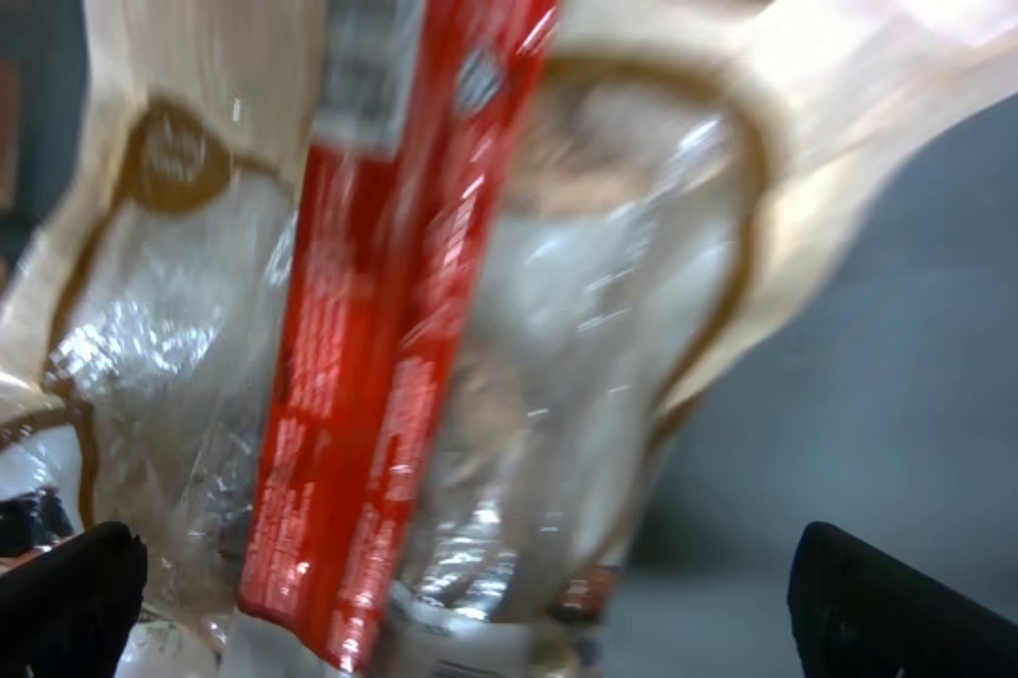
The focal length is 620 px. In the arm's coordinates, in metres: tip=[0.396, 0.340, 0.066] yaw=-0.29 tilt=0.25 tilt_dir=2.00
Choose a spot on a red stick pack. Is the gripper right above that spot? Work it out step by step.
Red stick pack: at (434, 63)
Going straight down, the gripper lands at: (458, 521)
Offset right in the image ≈ -0.005 m
Offset up in the image ≈ 0.073 m
Image right, in the arm's axes = (cos(yaw), sin(yaw)) = (cos(-0.29), sin(-0.29)) = (0.958, -0.286)
Image up, in the arm's axes = (-sin(yaw), cos(yaw)) = (0.286, 0.958)
Move = offset right * image right + offset up * image up = -0.005 * (0.958, -0.286) + 0.073 * (0.286, 0.958) = (0.016, 0.071) m
Goal = tip + move = (0.396, 0.340) + (0.016, 0.071) = (0.412, 0.411) m
Length of the move = sqrt(0.016^2 + 0.071^2) = 0.073 m
Lined up (within 0.02 m)? 0.073 >= 0.02, so no
